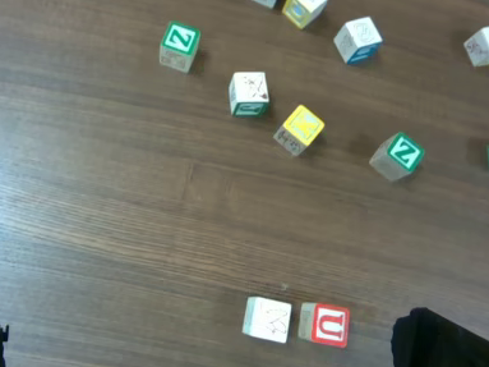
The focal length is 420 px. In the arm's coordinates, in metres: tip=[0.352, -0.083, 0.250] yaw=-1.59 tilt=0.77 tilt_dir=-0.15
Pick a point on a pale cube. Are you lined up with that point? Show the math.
Pale cube: pixel (268, 312)
Spot straight below the gripper: (161, 319)
Offset right in the image ~ 0.084 m
Offset up in the image ~ 0.007 m
Image right, in the arm's axes = (cos(yaw), sin(yaw)) = (cos(-1.59), sin(-1.59)) = (-0.019, -1.000)
Image up, in the arm's axes = (-sin(yaw), cos(yaw)) = (1.000, -0.019)
Move = offset right * image right + offset up * image up = 0.084 * (-0.019, -1.000) + 0.007 * (1.000, -0.019) = (0.005, -0.084) m
Goal = tip + move = (0.352, -0.083) + (0.005, -0.084) = (0.357, -0.167) m
Distance to move = sqrt(0.005**2 + (-0.084)**2) = 0.084 m
Lined up (within 0.02 m)? 0.084 >= 0.02, so no
